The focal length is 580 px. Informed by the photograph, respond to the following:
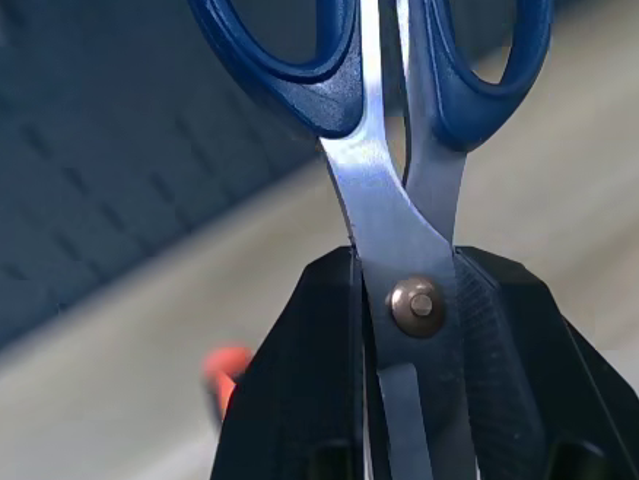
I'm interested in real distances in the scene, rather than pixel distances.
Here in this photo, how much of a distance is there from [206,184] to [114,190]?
42 millimetres

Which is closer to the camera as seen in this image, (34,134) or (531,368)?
(531,368)

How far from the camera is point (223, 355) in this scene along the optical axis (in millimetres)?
242

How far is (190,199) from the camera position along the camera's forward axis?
0.947ft

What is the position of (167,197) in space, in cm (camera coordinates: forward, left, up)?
(28.3, 7.3, 2.1)

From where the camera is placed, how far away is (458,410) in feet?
0.282

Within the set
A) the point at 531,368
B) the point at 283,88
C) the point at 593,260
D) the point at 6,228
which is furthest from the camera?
the point at 6,228

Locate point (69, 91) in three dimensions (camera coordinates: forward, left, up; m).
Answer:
(0.227, 0.097, 0.058)

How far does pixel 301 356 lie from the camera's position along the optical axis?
0.228 ft

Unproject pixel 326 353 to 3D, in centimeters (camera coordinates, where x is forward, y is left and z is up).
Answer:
(6.9, -0.1, -1.3)

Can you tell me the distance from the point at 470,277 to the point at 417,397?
20mm

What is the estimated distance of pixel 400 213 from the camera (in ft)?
0.292

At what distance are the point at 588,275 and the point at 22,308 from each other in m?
0.262

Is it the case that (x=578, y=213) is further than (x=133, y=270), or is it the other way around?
(x=133, y=270)

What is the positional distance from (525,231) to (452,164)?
14.9 cm

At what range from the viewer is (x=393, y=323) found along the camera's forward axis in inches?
3.45

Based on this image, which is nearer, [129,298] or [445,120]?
[445,120]

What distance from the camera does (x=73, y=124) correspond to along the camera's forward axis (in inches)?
9.39

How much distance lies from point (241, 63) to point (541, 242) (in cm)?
17.3

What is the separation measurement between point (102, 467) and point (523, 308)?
0.218m

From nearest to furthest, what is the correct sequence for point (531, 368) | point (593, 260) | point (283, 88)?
1. point (531, 368)
2. point (283, 88)
3. point (593, 260)

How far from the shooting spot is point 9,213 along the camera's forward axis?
260 millimetres

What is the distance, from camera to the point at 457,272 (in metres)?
0.088
